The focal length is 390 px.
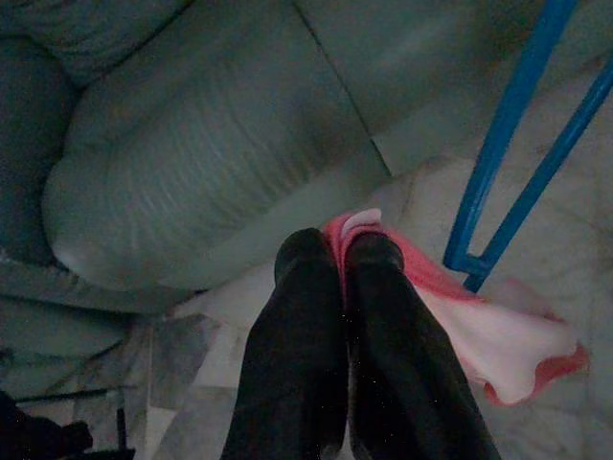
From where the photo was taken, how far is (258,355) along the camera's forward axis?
60 millimetres

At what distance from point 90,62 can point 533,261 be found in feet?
3.164

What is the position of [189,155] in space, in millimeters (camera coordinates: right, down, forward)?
(-165, -107, 539)

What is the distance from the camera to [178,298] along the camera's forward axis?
2.986ft

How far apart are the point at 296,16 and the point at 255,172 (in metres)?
0.214

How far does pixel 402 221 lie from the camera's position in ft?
2.610

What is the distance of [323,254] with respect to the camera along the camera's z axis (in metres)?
0.080

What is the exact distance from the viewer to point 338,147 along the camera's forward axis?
564 mm

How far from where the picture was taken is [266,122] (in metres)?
0.514

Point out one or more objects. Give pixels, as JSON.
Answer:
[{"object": "cloth", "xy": [498, 345]}]

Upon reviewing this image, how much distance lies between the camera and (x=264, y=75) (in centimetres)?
50.3

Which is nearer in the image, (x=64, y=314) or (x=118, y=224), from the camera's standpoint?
(x=118, y=224)

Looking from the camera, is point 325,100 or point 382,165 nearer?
point 325,100

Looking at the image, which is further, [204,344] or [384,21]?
[204,344]

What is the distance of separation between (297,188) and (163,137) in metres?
0.213

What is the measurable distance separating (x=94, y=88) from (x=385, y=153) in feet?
2.106

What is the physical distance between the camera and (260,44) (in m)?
0.519

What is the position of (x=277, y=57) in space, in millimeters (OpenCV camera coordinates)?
(-40, -227, 500)
